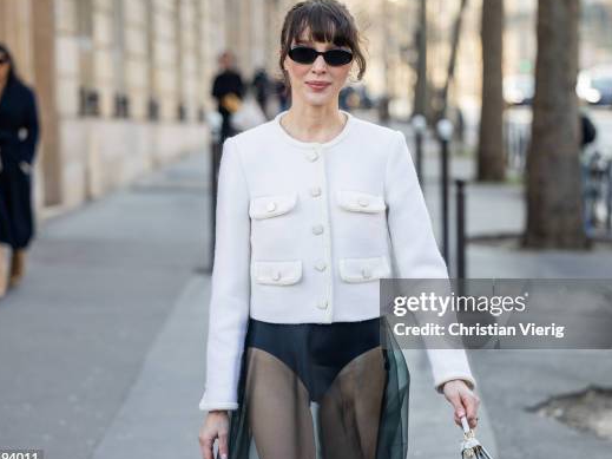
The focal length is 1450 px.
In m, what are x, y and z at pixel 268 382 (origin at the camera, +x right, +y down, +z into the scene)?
(-0.09, 0.35, 3.36)

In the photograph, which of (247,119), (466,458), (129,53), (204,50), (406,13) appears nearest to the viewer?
(466,458)

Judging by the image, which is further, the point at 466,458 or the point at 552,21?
the point at 552,21

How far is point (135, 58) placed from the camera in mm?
22024

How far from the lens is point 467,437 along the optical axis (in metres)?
3.17

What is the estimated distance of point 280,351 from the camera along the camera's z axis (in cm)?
337

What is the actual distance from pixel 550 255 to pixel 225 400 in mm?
10030

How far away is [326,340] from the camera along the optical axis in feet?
11.0

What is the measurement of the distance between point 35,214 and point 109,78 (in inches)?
190

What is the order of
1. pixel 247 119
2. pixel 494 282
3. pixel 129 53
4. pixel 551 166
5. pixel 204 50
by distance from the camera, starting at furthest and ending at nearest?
pixel 204 50, pixel 129 53, pixel 247 119, pixel 551 166, pixel 494 282

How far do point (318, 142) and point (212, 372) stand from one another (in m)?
0.59

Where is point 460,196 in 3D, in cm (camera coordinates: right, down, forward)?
(99, -21, 931)

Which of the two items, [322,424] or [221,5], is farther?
[221,5]

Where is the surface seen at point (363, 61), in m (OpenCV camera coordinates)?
(0.14, -0.40, 3.47)

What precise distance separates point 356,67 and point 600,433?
3.57 metres

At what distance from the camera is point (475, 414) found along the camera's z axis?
130 inches

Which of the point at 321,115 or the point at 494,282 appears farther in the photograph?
the point at 494,282

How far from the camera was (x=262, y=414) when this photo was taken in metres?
3.35

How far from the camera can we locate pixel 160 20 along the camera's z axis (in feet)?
82.8

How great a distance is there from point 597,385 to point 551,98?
6.39 meters

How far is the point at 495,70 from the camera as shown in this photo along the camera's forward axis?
22.3 metres

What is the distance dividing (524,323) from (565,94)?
9.76 metres

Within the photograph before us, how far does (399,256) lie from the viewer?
344cm
